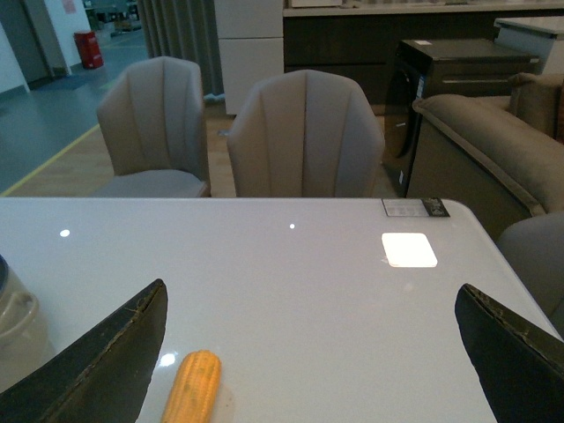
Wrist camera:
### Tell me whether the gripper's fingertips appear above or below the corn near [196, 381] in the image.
Above.

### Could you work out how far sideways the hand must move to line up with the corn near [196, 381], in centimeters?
Left: 10.3 cm.

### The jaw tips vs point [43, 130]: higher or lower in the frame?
Lower.

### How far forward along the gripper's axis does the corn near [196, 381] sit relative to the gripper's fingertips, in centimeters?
16.6 cm.

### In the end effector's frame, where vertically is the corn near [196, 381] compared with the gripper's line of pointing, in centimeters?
Down: 28.2 cm.

